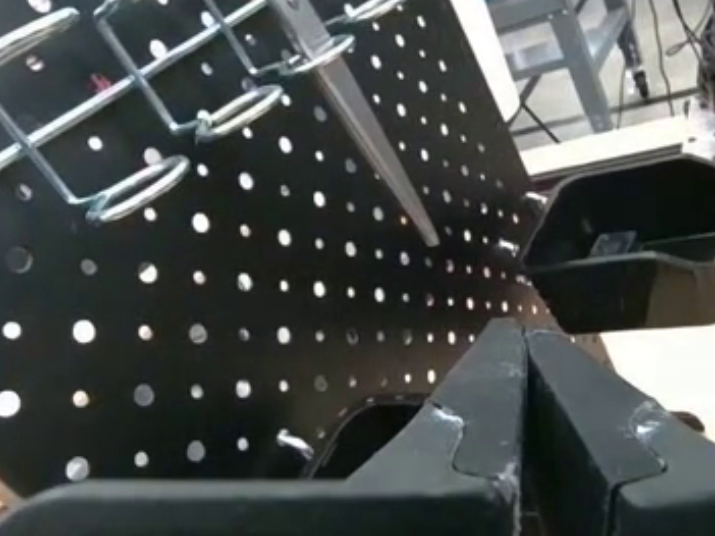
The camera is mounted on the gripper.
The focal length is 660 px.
Q1. what is distance of the surface at (687, 133) to the camera
(in centimeters)
A1. 78.3 cm

Q2. What's the distance from my viewpoint to the surface at (526, 11)? (in centimeters)
A2. 229.8 cm

Q3. What's the distance to the surface at (634, 54) from the camera position? (in centimeters)
A3. 295.1 cm

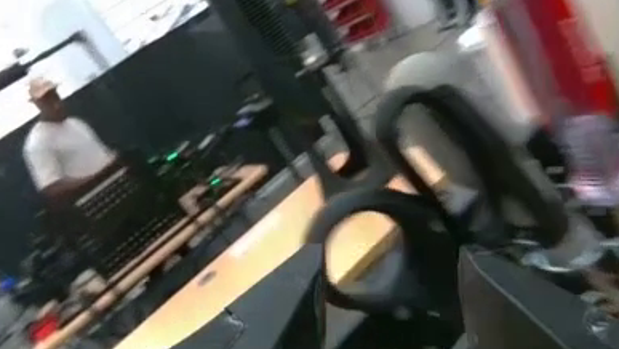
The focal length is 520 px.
Q4. what is distance of the surface at (173, 42) to the camera
(in centimeters)
A4. 344.1 cm

Q5. What's the distance from my viewpoint to the surface at (367, 301)? (in centimeters)
A5. 21.5 cm

Q6. What's the distance to the red-handled screwdriver at (560, 61) from the camera position? (in centimeters)
A6. 19.2 cm

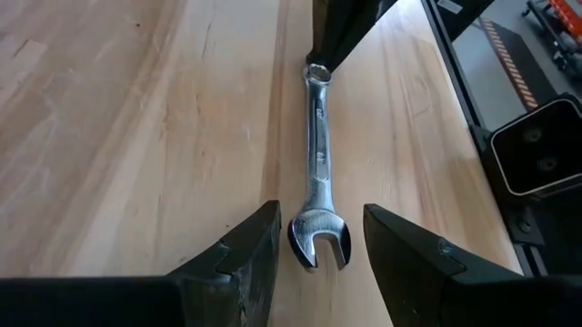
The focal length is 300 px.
Q7. what is distance of the surface at (155, 123) to the camera
(in centimeters)
A7. 12.1 cm

Q8. What's the distance from my viewpoint to the surface at (268, 51)? (in centimeters)
A8. 16.7 cm

Q9. What's the distance to the surface at (448, 242) from the camera position? (in centimeters)
A9. 7.2 cm

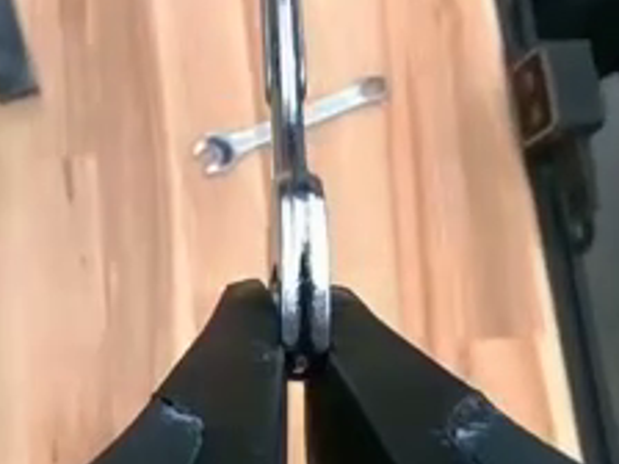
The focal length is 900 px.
Q10. what is distance of the surface at (606, 17) to the camera
(in centimeters)
A10. 99.0 cm

Q11. What's the distance from my viewpoint to the surface at (446, 443)? (in centimeters)
A11. 6.9 cm

Q12. What's the distance to the surface at (37, 236) from the camera position? (in centimeters)
A12. 46.3 cm

